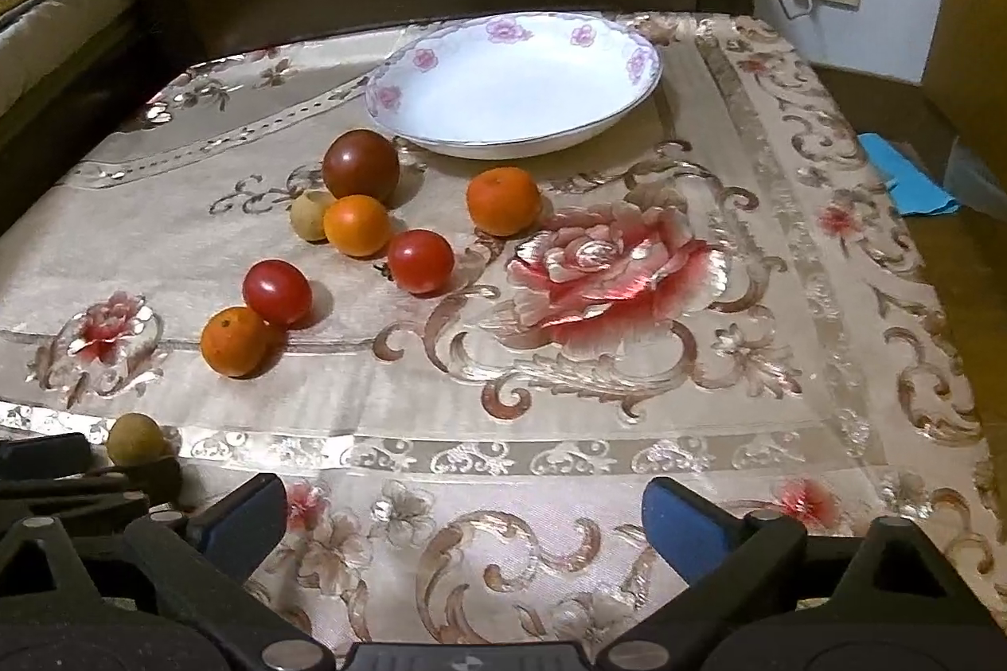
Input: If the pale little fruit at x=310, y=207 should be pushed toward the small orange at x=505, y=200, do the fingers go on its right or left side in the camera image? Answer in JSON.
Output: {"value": "left"}
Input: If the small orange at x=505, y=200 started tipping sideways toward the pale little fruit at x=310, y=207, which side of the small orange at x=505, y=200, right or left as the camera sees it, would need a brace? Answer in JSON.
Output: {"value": "left"}
